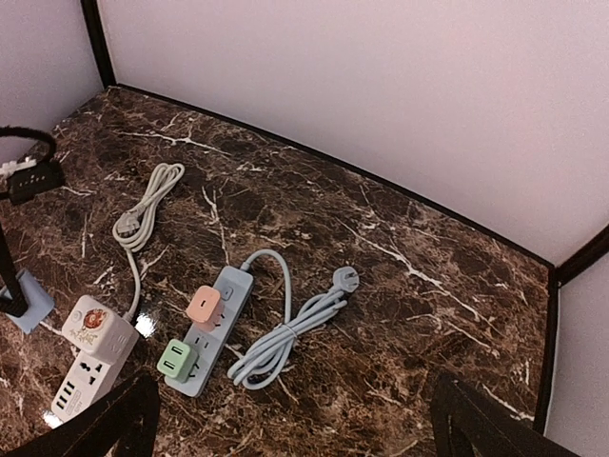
### Which is more close to camera, the spot at (347, 125) or the spot at (97, 357)?
The spot at (97, 357)

### Depth of the spot at (145, 167) from the viewer?
21.6 inches

### What's the distance to the spot at (179, 422) from the camera position?
12.8 inches

### From where this photo was taken, how far away is the spot at (442, 223)?
21.1 inches

### How far back from the lens is the spot at (243, 211)?
20.1 inches

